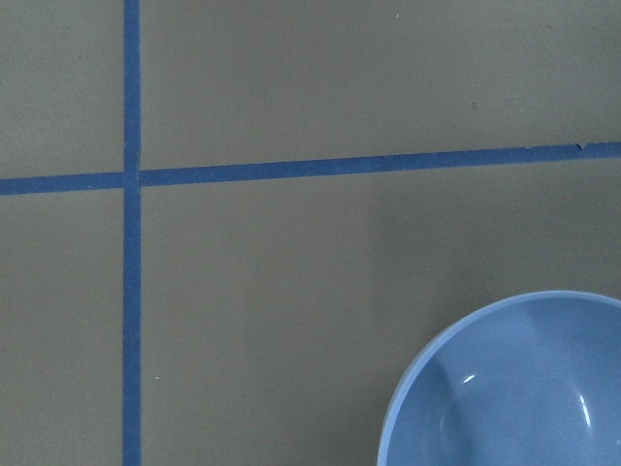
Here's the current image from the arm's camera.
* **viewer distance to the spot at column 613, row 404:** 234 millimetres
* **the spot at column 14, row 272 depth (from camera):** 260 millimetres
* **the spot at column 618, row 278 camera range:** 261 millimetres
